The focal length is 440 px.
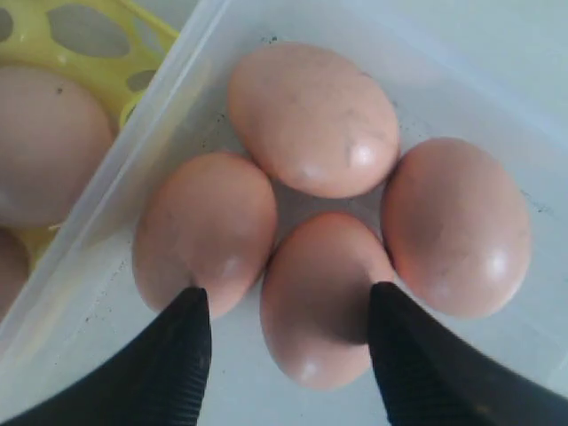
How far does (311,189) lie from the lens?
0.130 meters

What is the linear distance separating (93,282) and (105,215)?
0.028m

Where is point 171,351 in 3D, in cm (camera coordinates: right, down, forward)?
(-2.2, 3.1, 8.7)

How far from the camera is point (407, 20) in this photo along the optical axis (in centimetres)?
15.7

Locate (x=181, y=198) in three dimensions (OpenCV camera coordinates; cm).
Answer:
(-2.8, 0.1, 12.3)

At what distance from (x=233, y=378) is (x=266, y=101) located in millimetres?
106

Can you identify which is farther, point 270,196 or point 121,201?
point 121,201

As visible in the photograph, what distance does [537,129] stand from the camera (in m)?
0.159

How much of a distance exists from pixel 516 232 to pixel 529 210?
0.148 ft

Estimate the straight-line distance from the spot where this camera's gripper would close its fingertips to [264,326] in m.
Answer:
0.015

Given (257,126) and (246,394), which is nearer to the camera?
(257,126)

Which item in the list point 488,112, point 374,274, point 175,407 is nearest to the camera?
point 175,407

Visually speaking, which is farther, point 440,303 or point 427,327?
point 440,303

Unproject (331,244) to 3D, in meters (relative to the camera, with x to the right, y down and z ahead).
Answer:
(0.014, 0.014, 0.126)

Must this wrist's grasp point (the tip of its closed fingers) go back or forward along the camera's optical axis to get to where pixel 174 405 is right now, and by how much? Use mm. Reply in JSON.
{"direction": "back", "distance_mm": 33}

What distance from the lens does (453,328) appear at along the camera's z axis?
16.9cm

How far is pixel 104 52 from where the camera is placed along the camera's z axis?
0.152m

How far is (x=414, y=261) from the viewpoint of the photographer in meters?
0.128

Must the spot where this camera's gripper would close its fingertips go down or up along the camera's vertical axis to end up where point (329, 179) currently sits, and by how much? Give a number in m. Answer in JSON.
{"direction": "up", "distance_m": 0.038}

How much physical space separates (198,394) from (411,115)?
115mm

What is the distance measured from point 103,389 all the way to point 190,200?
5.9 cm

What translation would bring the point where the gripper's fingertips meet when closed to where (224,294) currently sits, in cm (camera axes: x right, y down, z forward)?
(-1.8, -0.6, 0.4)

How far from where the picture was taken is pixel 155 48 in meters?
0.154

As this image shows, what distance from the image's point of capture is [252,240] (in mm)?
124

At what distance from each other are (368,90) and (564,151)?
85mm

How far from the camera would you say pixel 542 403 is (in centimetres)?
6.4

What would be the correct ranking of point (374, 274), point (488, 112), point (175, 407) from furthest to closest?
point (488, 112) → point (374, 274) → point (175, 407)
